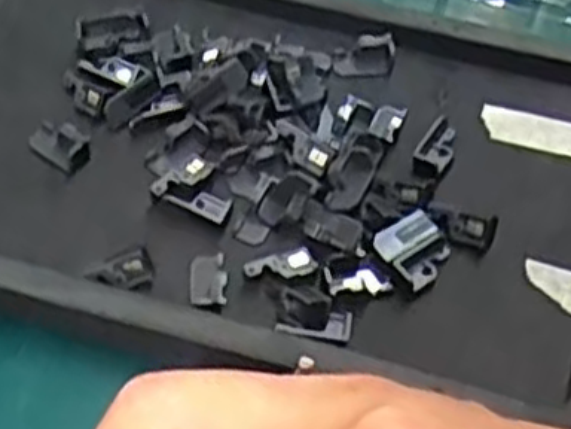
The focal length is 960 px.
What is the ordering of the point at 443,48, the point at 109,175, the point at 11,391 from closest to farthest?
1. the point at 11,391
2. the point at 109,175
3. the point at 443,48

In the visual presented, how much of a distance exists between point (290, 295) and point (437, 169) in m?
0.071

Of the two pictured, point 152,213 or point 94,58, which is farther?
point 94,58

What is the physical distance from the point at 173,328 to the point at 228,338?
1.6cm

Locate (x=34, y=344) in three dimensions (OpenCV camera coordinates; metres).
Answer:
(-0.077, 0.040, 0.293)

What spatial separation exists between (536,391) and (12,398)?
15.4cm

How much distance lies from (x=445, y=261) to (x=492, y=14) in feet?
0.431

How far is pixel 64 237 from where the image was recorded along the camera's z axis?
0.305 m

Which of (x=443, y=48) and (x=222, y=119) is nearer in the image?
(x=222, y=119)

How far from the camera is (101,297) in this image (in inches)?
11.05

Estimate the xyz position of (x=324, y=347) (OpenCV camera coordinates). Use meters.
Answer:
(0.011, 0.038, 0.277)

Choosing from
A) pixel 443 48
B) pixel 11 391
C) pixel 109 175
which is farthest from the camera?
pixel 443 48

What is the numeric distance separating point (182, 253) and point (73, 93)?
76 millimetres

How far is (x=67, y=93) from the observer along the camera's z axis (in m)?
0.333

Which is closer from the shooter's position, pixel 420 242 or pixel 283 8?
pixel 420 242

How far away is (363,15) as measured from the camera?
0.354m

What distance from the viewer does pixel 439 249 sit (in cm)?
30.6

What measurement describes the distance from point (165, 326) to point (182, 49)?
11.0 cm

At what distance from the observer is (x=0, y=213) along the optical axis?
309 millimetres

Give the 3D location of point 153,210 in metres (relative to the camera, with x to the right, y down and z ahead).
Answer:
(-0.042, -0.001, 0.308)

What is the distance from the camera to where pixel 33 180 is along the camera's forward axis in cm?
31.7

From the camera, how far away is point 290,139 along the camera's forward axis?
315 millimetres

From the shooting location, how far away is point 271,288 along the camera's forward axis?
295 mm
